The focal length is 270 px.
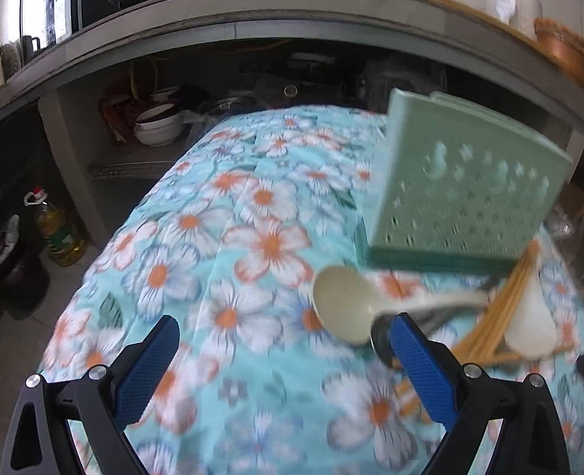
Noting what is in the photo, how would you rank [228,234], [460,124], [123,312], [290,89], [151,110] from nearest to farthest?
1. [460,124]
2. [123,312]
3. [228,234]
4. [290,89]
5. [151,110]

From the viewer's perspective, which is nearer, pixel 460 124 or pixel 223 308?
pixel 460 124

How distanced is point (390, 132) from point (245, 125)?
0.342 m

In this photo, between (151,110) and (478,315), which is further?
(151,110)

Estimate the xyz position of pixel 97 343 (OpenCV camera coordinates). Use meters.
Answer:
(-0.145, 0.078, 0.145)

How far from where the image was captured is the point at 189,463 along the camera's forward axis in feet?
0.326

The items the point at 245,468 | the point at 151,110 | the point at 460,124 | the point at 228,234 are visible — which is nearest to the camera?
the point at 245,468

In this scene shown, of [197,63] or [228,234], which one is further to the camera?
[197,63]

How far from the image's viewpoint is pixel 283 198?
0.253m

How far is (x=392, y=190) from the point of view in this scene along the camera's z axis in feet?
0.561

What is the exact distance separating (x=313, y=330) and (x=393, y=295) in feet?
0.229

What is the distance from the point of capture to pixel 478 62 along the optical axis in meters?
0.338

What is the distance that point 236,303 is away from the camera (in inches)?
7.02

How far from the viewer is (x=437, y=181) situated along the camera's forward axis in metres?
0.161

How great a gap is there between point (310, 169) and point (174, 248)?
17.6 centimetres

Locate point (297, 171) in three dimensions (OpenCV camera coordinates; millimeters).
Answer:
(6, -75, 295)

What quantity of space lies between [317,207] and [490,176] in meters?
0.161

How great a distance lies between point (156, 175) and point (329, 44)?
0.681m

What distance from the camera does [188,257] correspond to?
20.1 centimetres

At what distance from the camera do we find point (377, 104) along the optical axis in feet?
1.994

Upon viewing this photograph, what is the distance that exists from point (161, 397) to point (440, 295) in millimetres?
218

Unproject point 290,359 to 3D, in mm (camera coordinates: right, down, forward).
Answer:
(-1, 76, 152)

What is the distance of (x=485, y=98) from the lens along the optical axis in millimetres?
646
